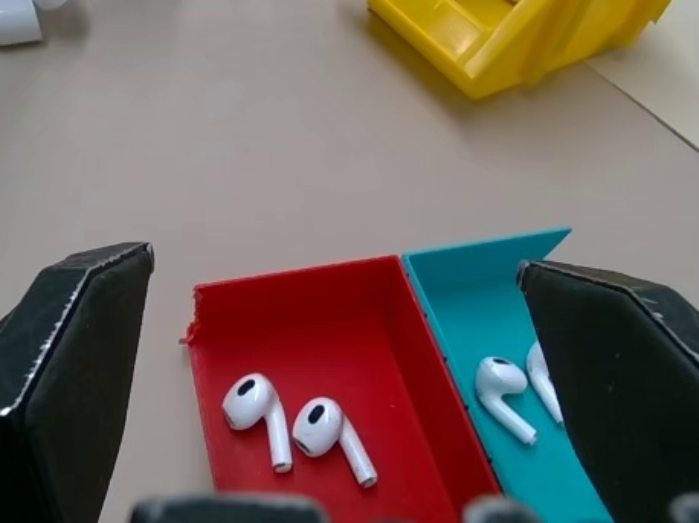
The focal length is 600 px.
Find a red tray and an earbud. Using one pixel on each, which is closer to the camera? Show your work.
Red tray: pixel (342, 333), depth ≈ 21.3 cm
Earbud: pixel (251, 401), depth ≈ 18.5 cm
Comparison: 18.5 < 21.3
Closer to the camera: earbud
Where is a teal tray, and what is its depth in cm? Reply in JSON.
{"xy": [458, 269], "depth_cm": 22.2}
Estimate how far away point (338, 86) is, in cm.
30.6
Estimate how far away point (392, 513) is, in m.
0.18
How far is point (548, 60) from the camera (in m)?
0.30
